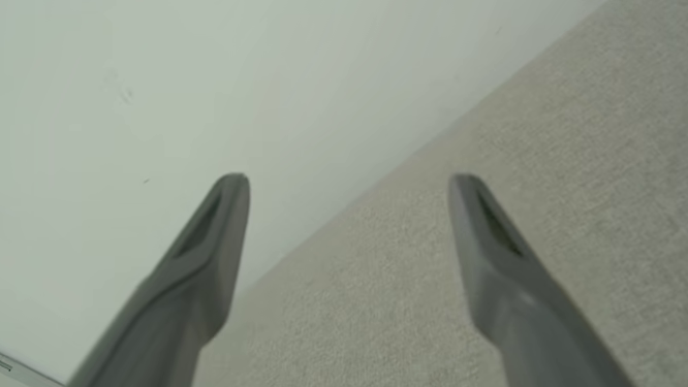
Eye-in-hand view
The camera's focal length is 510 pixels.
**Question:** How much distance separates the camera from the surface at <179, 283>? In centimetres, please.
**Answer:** 8.0 centimetres or so.

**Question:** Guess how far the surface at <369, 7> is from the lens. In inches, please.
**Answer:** The depth is 21.7 inches.

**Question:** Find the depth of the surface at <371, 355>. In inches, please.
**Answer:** Roughly 12.6 inches from the viewpoint.

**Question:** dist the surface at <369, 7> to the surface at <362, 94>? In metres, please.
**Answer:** Just about 0.105 metres.

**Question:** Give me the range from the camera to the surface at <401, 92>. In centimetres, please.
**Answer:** I'd estimate 60.4 centimetres.

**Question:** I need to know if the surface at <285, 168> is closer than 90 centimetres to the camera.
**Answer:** Yep.

